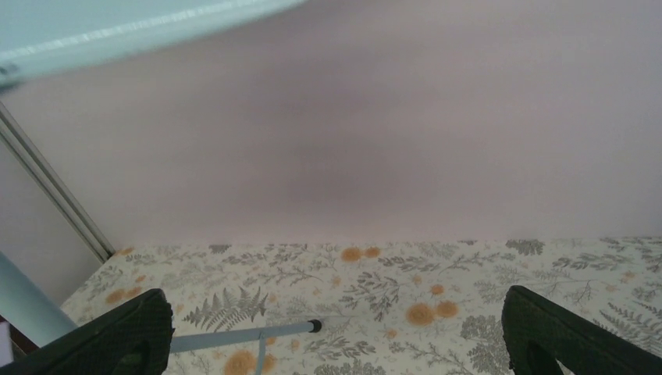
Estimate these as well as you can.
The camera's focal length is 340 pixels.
| true distance the surface at (115,317) to the surface at (204,135) | 56.6 cm |
| point-to-point distance the surface at (451,120)–the surface at (202,83) | 39.3 cm |
| distance the surface at (594,169) to the surface at (467,244) | 22.1 cm |
| the surface at (202,83) or the surface at (104,338) farther away | the surface at (202,83) |
